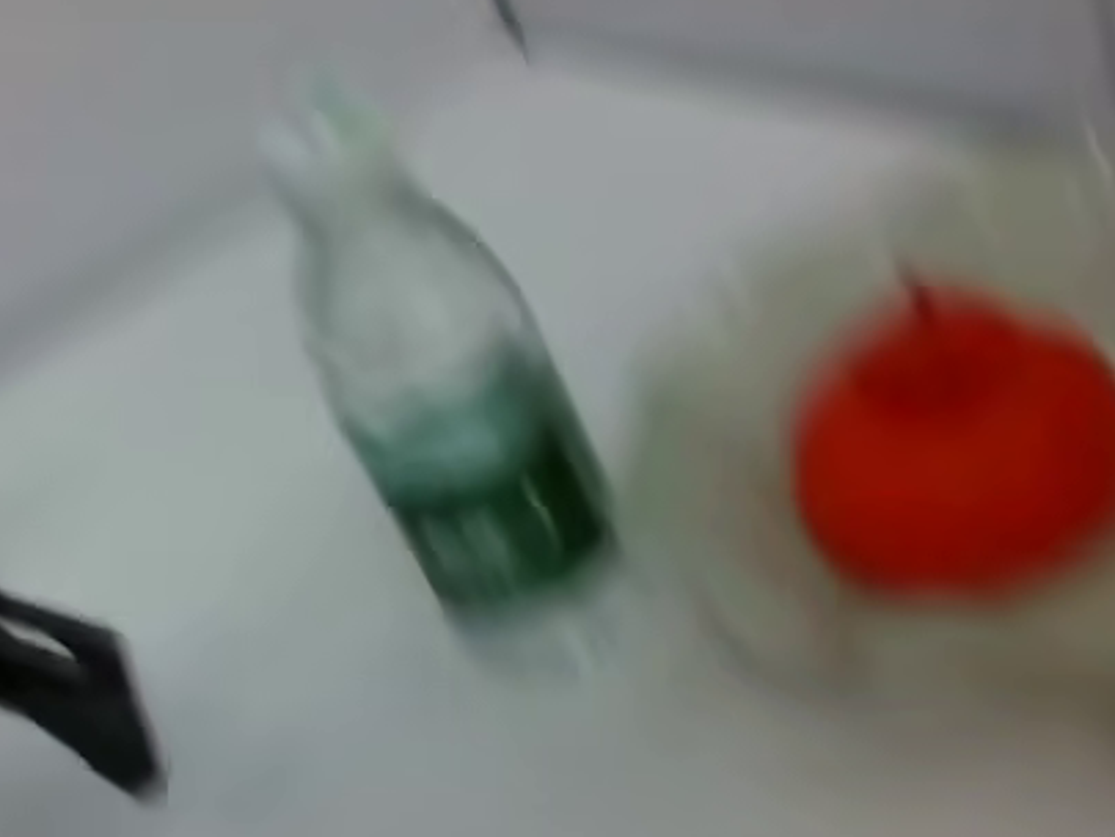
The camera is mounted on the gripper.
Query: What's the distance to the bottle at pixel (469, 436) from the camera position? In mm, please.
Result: 438
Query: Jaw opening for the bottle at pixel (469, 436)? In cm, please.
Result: 6.0
